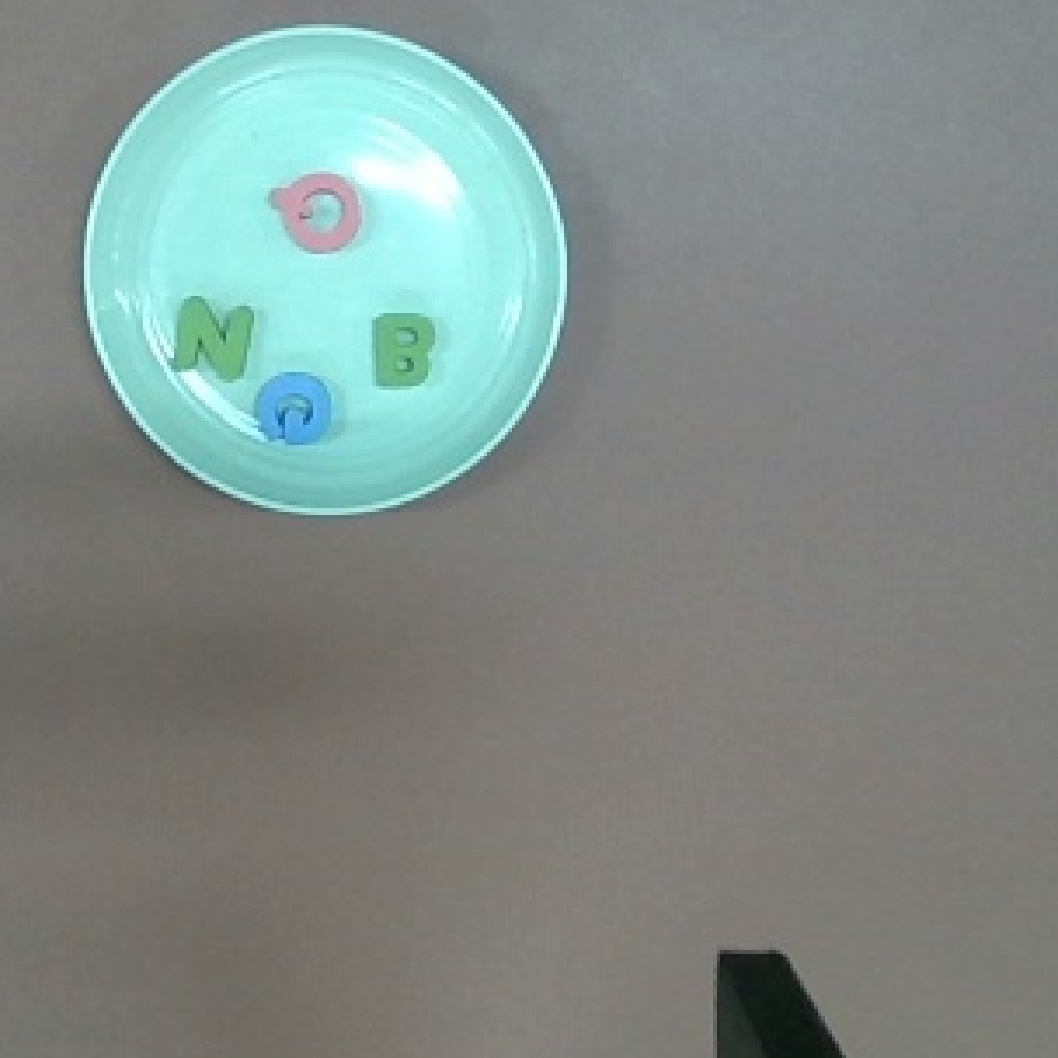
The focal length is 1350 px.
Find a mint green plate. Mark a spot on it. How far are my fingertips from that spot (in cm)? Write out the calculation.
Where the fingertips would meet: pixel (319, 979), depth ≈ 16.4 cm
Mint green plate: pixel (325, 266), depth ≈ 57.2 cm
Forward = object depth − fingertip depth = 57.2 − 16.4 = 40.8 cm
Right of the fingertips ≈ -2.4 cm
Down from the fingertips ≈ -15.4 cm
Straight-line distance = √(forward² + right² + down²) = √(40.8² + (-2.4)² + (-15.4)²) = 43.7 cm
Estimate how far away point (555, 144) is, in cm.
56.4
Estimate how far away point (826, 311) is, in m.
0.573
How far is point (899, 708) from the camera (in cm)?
60.6
